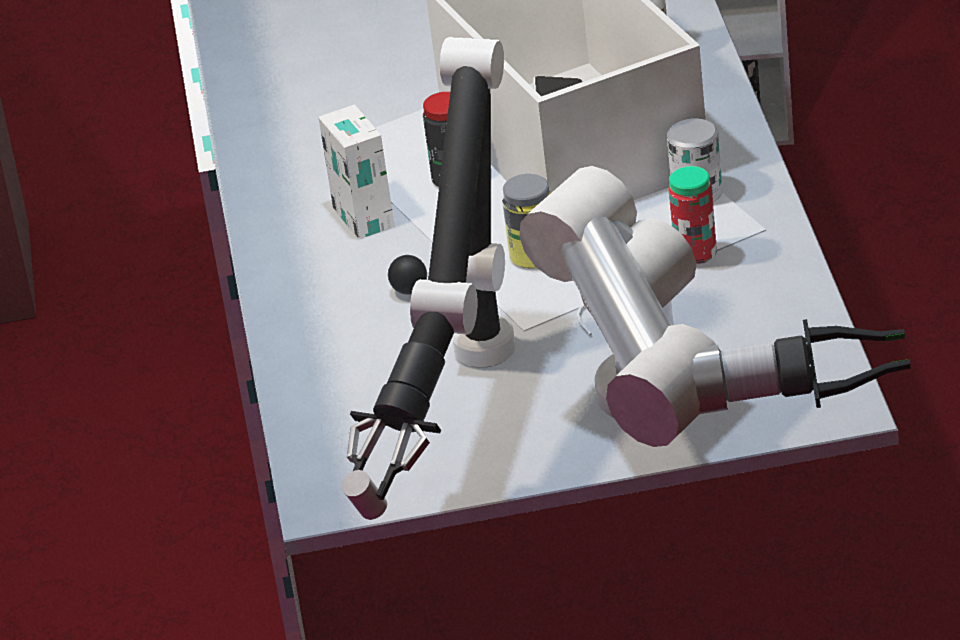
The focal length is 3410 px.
spatial distance the ball at pixel <406, 273> to the box at pixel <356, 171> (m): 0.19
the cylinder at pixel <363, 495> depth estimate (m): 4.23
the surface at <194, 442> vs the ball at pixel <406, 273> nearer: ball at pixel <406, 273>
distance from camera to the box at pixel <356, 171> (m): 4.92
measured depth of the surface at <795, 450> (m): 4.49
